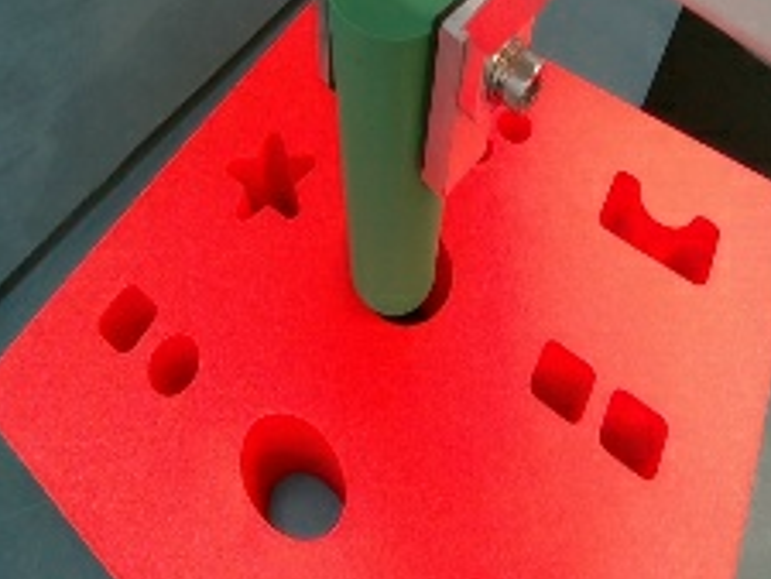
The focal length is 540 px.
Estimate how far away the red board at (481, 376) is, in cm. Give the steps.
Real size ≈ 24.9 cm
Endpoints: (60, 292), (759, 432)
Size in pixels = √((759 - 60)² + (432 - 292)²) = 713 px
Depth = focal length · real size / size in pixels = 540 · 24.9 / 713 = 18.9 cm
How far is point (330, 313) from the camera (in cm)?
19.7
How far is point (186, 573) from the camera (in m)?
0.16
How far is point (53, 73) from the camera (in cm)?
27.2
